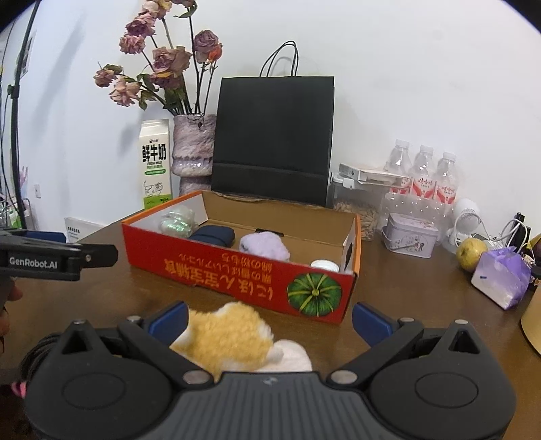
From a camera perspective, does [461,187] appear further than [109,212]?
No

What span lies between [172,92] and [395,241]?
586 millimetres

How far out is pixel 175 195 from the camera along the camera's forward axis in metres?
0.634

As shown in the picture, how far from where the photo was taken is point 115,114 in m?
0.671

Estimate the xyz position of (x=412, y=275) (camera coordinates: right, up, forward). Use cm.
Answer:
(24.3, -5.4, 38.5)

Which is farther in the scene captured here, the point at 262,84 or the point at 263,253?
the point at 262,84

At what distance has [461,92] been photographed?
1.282 ft

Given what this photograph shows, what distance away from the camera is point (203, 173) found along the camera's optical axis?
1.779 feet

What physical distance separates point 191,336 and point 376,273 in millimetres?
316

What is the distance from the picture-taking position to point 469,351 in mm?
62

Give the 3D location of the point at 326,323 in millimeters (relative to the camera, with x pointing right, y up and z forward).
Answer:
(63, -91, 274)

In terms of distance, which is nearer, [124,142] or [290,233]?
[290,233]

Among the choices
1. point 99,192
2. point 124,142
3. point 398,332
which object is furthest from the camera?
point 99,192

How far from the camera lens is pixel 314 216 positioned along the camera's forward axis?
1.506 feet

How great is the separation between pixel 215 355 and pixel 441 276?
417 mm

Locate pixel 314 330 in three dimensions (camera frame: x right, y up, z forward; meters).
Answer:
(0.048, -0.095, 0.264)

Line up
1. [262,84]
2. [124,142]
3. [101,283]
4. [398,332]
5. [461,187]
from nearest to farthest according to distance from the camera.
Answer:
[398,332]
[101,283]
[262,84]
[461,187]
[124,142]

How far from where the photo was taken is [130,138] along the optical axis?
69.3cm

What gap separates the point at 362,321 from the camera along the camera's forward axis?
0.377ft

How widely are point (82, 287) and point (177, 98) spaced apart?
1.461 feet

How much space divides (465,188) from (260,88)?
538 millimetres

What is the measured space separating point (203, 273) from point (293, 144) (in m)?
0.314

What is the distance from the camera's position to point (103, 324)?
9.12 inches
